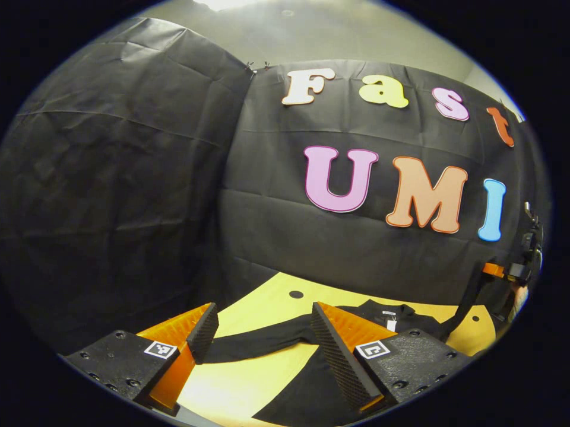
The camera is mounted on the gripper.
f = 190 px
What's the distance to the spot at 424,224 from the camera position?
61.9 centimetres.
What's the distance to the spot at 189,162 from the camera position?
70.3 centimetres.
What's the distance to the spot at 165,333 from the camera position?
7.0 centimetres.
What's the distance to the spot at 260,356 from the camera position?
30.9 centimetres.
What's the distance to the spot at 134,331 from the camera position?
40.2 centimetres.
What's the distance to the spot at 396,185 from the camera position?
67.1 centimetres.
